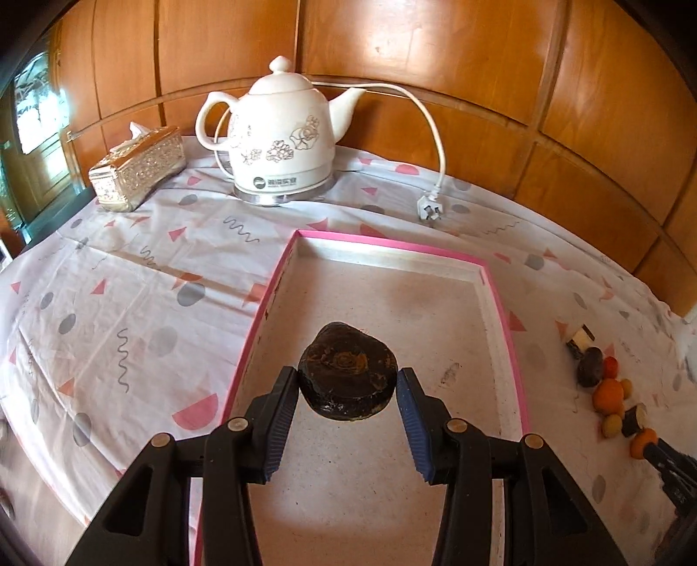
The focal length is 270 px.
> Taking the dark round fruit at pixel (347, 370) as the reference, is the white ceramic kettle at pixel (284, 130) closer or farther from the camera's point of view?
farther
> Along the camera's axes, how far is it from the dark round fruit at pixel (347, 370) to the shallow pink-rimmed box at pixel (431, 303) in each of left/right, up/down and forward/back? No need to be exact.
right 8 centimeters, up 3 centimeters, forward 12 centimeters
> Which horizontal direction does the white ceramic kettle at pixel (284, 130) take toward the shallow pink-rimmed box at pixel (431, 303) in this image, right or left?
right
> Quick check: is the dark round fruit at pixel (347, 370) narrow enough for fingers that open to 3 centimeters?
no
